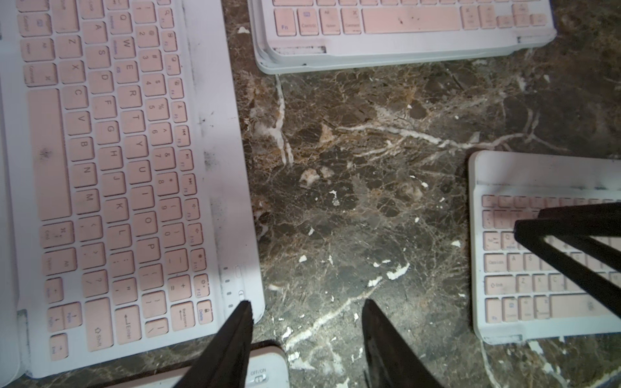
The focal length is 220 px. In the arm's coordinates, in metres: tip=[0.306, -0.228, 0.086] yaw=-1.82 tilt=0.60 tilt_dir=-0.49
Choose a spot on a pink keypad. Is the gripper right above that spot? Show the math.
Pink keypad: pixel (134, 167)
Where the gripper would land: (291, 271)
Offset right in the picture ≈ -0.109 m
Offset up in the picture ≈ 0.070 m
Picture right, in the arm's axes = (cos(yaw), sin(yaw)) = (cos(-1.82), sin(-1.82)) = (-0.247, -0.969)
Picture up, in the arm's axes = (-sin(yaw), cos(yaw)) = (0.969, -0.247)
Move = offset right × picture right + offset up × picture up = -0.109 × (-0.247, -0.969) + 0.070 × (0.969, -0.247) = (0.095, 0.088) m
Goal = tip + move = (0.306, -0.228) + (0.095, 0.088) = (0.401, -0.140) m
Length of the move = √(0.095² + 0.088²) = 0.129 m
Lined up (within 0.02 m)? 0.129 ≥ 0.02, so no
